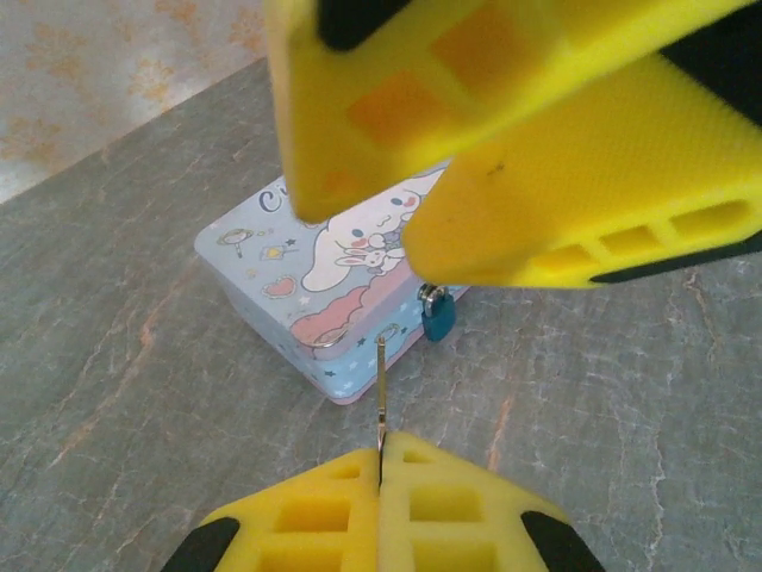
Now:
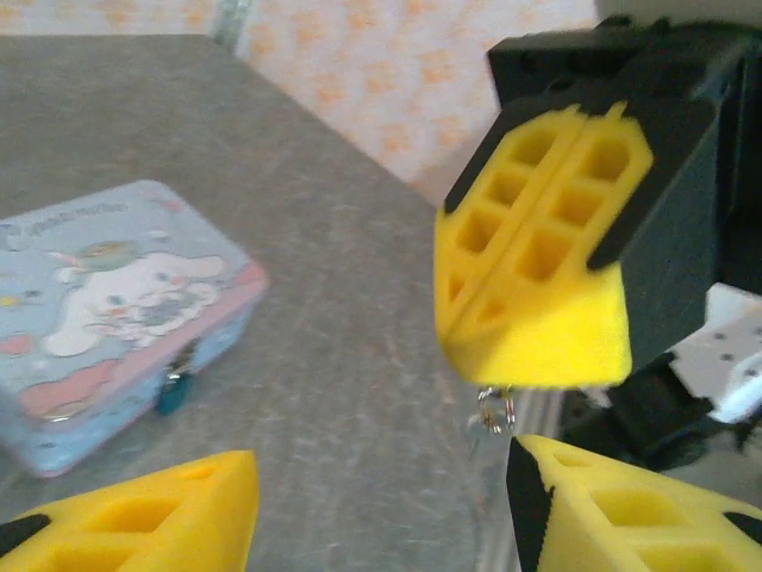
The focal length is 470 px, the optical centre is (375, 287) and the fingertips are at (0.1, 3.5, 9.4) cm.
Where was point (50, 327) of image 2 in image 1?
[307, 267]
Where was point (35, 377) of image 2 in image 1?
[301, 311]
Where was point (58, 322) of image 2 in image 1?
[313, 262]
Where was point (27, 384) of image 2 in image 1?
[296, 318]
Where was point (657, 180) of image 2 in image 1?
out of view
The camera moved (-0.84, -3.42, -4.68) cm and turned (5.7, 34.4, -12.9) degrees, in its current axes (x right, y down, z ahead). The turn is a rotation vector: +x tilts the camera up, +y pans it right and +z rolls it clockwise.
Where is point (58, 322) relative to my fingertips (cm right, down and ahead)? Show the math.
In image 1: (313, 262)
Lens distortion: small
With the camera's turn undone = (313, 262) rotated by (-5.7, -34.4, 12.9) degrees = (-38, 252)
Disparity in x = -38 - 58 = -96 px
Pixels from centre = -38 - 375 = -413 px
Depth = (focal length * move right - pixels from centre * move ahead) / disparity = (470 * (-0.84) - (-413) * (-4.68)) / (-96) = (-394.8 - 1932.84) / (-96) = -2327.64 / (-96) = 24.2 cm
Right of the camera: about -16.5 cm
Down from the camera: about 1.8 cm
Offset = (right, down, depth) - fingertips = (-16.5, 1.8, 24.2) - (0.1, 3.5, 9.4) = (-16.6, -1.7, 14.8) cm
Would the fingertips close on that exact spot? no
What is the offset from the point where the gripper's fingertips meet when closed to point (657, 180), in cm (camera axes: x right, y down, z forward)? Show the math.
In image 1: out of view, so can't triangulate
Depth: about 8.9 cm
Right of the camera = (x - centre x) * depth / focal length = (657 - 375) * 8.9 / 470 = 5.3 cm
Down from the camera = (y - centre y) * depth / focal length = (180 - 287) * 8.9 / 470 = -2.0 cm
Offset = (right, down, depth) - fingertips = (5.3, -2.0, 8.9) - (0.1, 3.5, 9.4) = (5.2, -5.5, -0.5) cm
Would the fingertips close on that exact spot? no
